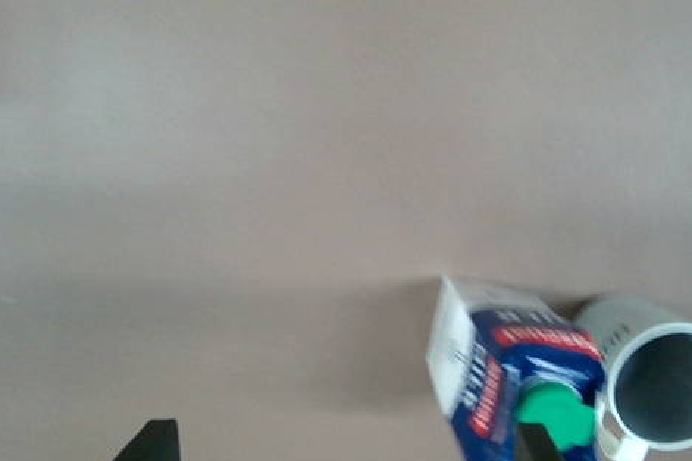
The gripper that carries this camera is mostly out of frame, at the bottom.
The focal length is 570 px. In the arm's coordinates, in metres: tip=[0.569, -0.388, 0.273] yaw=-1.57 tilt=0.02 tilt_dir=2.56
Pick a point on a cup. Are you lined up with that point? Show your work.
Cup: at (669, 395)
Where the gripper would land: (374, 281)
Offset right in the image ≈ 0.208 m
Offset up in the image ≈ -0.075 m
Image right, in the arm's axes = (cos(yaw), sin(yaw)) = (cos(-1.57), sin(-1.57)) = (0.001, -1.000)
Image up, in the arm's axes = (-sin(yaw), cos(yaw)) = (1.000, 0.001)
Move = offset right × image right + offset up × image up = 0.208 × (0.001, -1.000) + (-0.075) × (1.000, 0.001) = (-0.075, -0.208) m
New position = tip + move = (0.569, -0.388) + (-0.075, -0.208) = (0.494, -0.596) m
Length of the move = √((-0.075)² + (-0.208)²) = 0.221 m
Lined up (within 0.02 m)? 0.221 ≥ 0.02, so no
